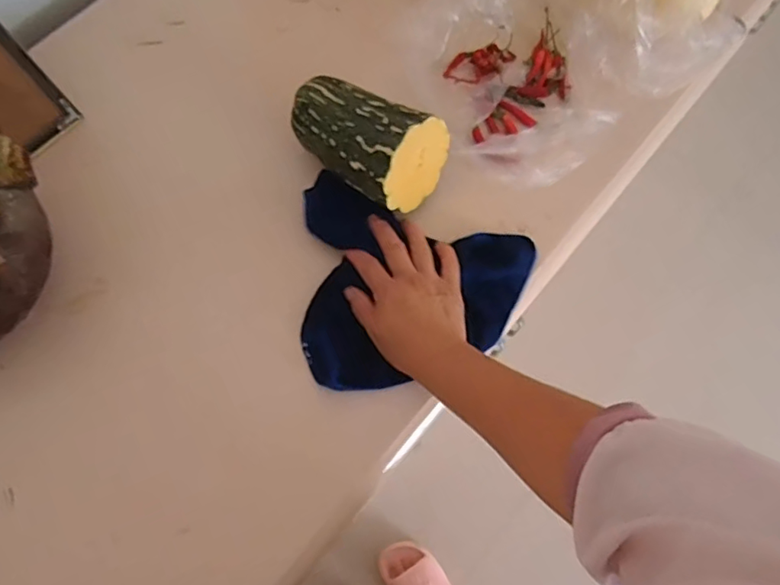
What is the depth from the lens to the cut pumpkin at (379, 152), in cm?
52.4
